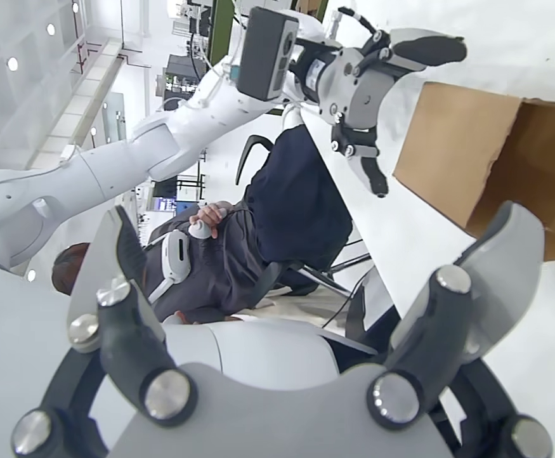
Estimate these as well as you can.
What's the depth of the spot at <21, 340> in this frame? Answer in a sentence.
The spot at <21, 340> lies at roughly 31.4 cm from the camera.
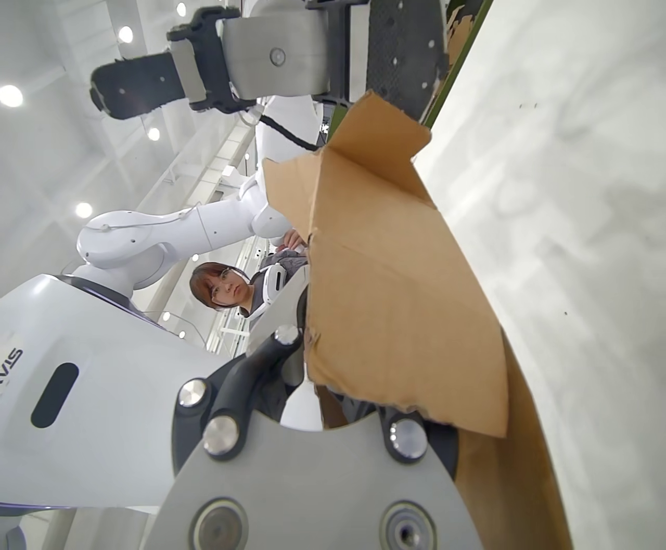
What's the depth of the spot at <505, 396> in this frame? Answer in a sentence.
The spot at <505, 396> lies at roughly 7.7 cm from the camera.
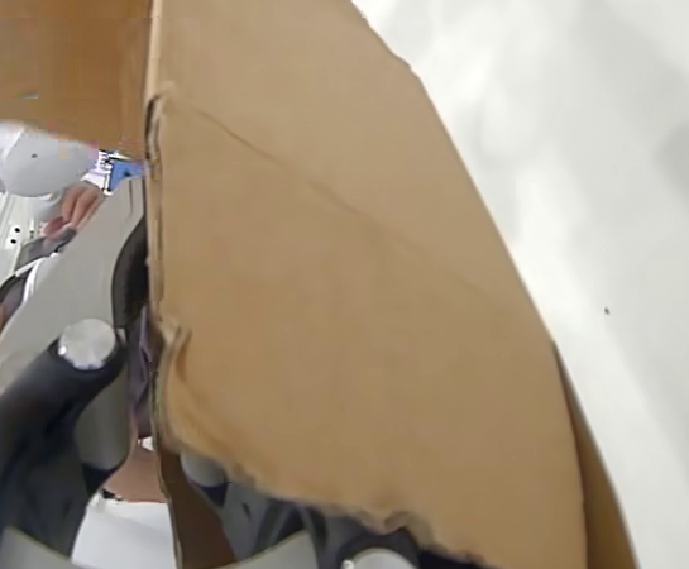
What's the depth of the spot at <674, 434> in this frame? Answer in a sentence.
The spot at <674, 434> lies at roughly 23.0 cm from the camera.
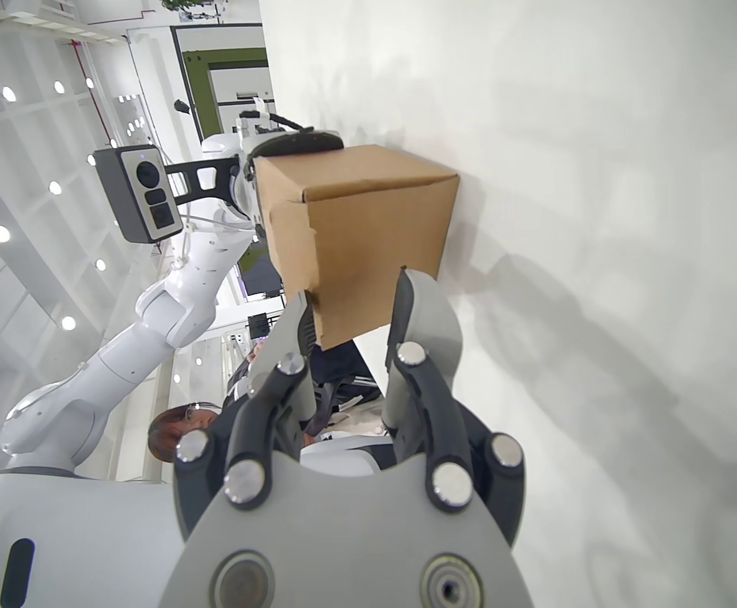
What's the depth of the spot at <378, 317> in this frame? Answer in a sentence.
The spot at <378, 317> lies at roughly 15.2 cm from the camera.
